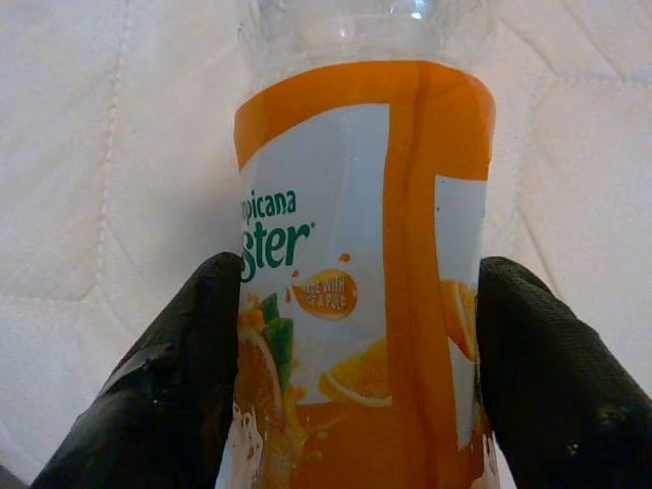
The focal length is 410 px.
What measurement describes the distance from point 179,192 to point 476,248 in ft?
0.277

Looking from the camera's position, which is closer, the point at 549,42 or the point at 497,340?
the point at 497,340

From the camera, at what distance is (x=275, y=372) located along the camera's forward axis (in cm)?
7.1

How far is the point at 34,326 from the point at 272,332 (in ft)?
0.273

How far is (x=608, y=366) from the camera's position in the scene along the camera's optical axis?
61 mm

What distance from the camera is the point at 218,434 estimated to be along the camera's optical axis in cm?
7.2

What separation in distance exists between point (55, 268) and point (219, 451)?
77 millimetres

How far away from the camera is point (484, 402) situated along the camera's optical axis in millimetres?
78

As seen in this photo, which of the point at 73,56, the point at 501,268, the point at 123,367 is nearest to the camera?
the point at 123,367

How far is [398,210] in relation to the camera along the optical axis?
6.8 cm

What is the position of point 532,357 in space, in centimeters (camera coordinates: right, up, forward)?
(3.4, -1.9, 6.8)

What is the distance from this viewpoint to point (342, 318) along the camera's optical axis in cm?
6.7

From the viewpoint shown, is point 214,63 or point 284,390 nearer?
point 284,390

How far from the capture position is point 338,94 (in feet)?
0.232

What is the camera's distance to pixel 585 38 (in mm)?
129

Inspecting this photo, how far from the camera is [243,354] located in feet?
0.255

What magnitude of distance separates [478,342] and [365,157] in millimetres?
43

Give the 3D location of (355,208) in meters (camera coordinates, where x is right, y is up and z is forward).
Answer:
(0.005, 0.005, 0.068)

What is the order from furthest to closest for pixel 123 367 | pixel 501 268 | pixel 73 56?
pixel 73 56 → pixel 501 268 → pixel 123 367

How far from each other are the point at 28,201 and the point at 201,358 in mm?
86

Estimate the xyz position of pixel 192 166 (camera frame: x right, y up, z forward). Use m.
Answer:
(-0.039, 0.022, 0.121)

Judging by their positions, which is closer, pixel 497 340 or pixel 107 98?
pixel 497 340

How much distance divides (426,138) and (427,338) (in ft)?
0.109
